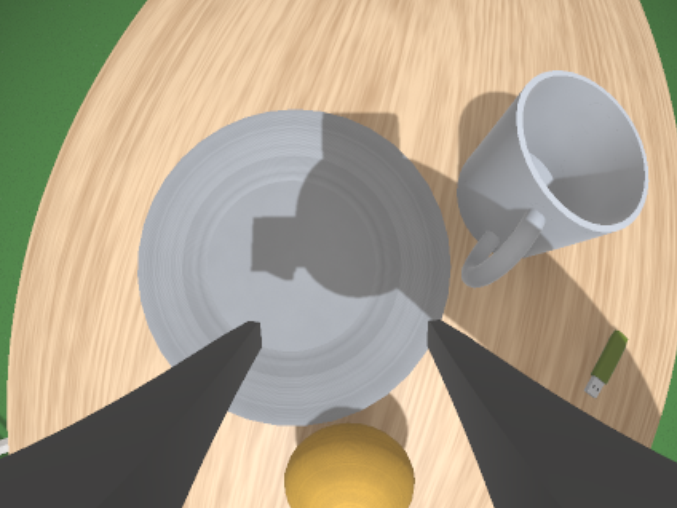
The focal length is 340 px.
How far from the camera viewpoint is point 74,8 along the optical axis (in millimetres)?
1105

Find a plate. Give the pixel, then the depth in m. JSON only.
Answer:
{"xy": [297, 261], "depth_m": 0.197}

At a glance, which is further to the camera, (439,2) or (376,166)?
(439,2)

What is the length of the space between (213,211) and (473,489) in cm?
24.7

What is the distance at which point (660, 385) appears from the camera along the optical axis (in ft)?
0.58

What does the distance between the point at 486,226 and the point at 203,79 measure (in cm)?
22.3

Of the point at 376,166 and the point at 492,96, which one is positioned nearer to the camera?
the point at 376,166

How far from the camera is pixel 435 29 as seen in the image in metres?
0.22

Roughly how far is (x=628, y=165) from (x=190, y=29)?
0.33 meters

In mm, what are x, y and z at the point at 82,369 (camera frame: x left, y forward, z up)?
(190, 196, -91)

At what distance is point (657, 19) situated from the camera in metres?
1.00

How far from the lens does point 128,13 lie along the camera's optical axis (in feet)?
3.48

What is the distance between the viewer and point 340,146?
19.2cm

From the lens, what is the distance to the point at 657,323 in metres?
0.18

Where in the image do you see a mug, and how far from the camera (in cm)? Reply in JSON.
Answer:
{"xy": [570, 162], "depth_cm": 17.4}

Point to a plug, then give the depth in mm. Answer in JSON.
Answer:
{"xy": [607, 363], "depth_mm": 175}

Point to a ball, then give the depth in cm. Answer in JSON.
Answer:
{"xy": [348, 481], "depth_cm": 12.6}

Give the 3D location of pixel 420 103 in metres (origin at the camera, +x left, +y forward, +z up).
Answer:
(-0.056, 0.212, 0.102)

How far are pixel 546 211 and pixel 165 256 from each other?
7.92 inches

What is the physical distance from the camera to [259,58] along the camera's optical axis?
0.726 feet
